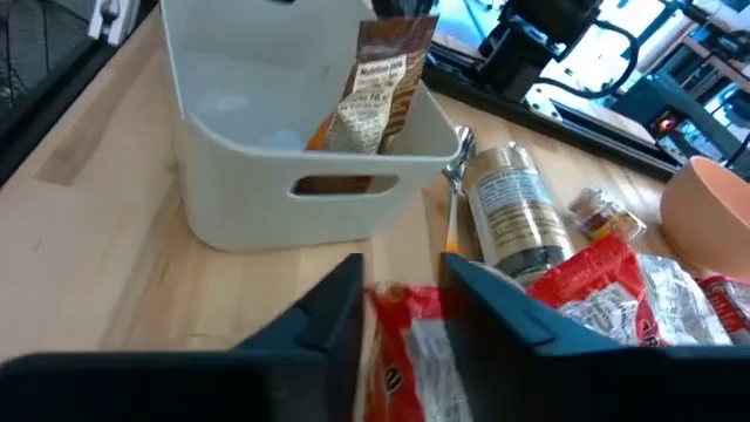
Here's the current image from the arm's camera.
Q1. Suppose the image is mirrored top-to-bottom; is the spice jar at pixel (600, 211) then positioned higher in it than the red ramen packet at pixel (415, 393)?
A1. no

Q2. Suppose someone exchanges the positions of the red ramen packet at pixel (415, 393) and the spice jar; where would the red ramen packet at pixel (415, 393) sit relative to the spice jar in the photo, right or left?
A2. right

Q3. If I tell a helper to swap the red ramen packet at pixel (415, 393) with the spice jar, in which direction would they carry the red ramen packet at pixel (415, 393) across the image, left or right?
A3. right

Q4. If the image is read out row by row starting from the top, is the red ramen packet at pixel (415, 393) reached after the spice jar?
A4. yes

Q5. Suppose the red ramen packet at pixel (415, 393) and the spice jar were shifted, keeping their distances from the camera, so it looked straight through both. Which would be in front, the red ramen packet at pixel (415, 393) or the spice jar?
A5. the red ramen packet

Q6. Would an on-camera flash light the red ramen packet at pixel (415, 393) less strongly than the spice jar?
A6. no

